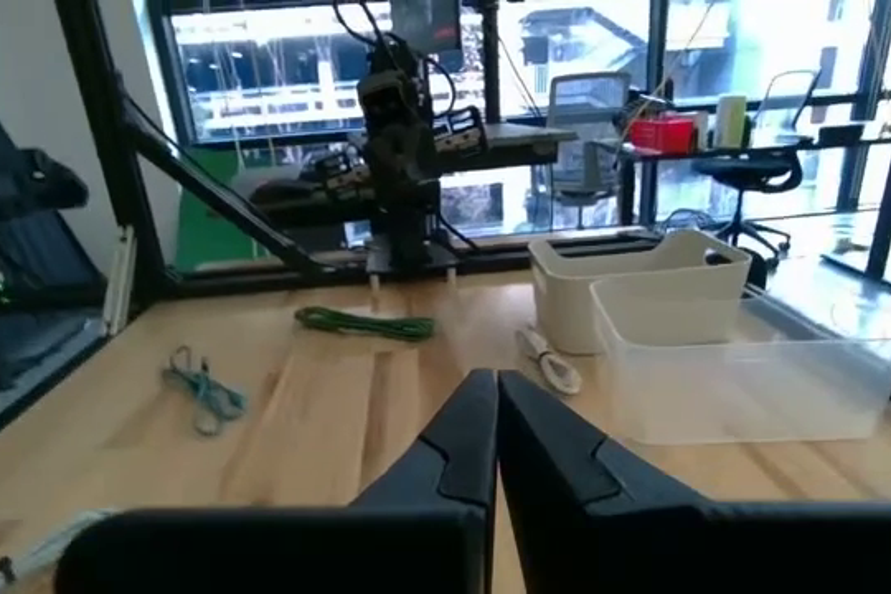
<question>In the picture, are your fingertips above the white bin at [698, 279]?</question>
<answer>no</answer>
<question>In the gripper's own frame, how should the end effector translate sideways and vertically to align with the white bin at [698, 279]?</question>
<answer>right: 8 inches, then down: 4 inches</answer>
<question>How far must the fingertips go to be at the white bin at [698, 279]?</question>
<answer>17 inches</answer>
